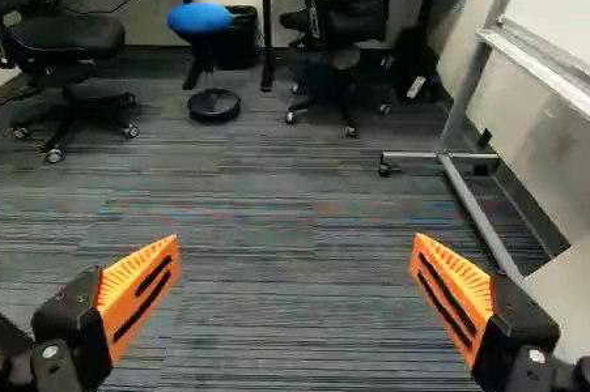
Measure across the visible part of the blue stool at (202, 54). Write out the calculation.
Real size ≈ 60.3 cm
Edge pixels: (199, 3), (208, 121)
Size in pixels = √((208 − 199)² + (121 − 3)²) = 118 px
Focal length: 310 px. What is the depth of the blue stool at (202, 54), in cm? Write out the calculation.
Depth = focal length × real size ÷ size in pixels = 310 × 60.3 ÷ 118 = 158.4 cm
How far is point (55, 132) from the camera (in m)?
1.646
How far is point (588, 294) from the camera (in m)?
0.834
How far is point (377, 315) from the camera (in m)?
1.003
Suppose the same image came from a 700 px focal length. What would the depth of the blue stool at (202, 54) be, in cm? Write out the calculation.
Depth = focal length × real size ÷ size in pixels = 700 × 60.3 ÷ 118 = 357.7 cm
